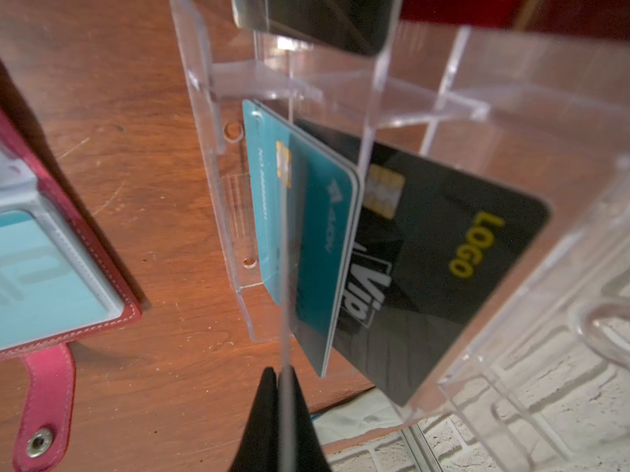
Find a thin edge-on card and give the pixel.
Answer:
(284, 245)

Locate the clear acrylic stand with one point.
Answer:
(447,85)

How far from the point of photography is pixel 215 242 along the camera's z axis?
117 mm

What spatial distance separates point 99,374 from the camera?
145 mm

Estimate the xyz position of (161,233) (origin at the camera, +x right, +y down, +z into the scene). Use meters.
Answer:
(-0.065, -0.001, 0.103)

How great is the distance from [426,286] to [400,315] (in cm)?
1.4

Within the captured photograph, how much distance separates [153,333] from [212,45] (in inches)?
5.45

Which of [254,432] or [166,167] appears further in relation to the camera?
[166,167]

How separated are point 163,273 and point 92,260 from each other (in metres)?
0.029

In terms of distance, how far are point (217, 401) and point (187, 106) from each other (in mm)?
227

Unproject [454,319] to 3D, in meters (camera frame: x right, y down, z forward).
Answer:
(0.032, 0.018, 0.068)

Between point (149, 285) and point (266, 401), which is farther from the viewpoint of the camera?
point (149, 285)

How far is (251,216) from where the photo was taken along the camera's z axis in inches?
4.47

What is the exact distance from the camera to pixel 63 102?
0.066m

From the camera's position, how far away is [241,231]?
11.7cm

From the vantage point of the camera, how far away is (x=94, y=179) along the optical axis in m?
0.081

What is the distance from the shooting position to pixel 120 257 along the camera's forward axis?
0.103 m

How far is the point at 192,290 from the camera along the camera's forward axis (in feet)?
0.428

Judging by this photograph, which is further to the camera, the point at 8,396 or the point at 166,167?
the point at 8,396
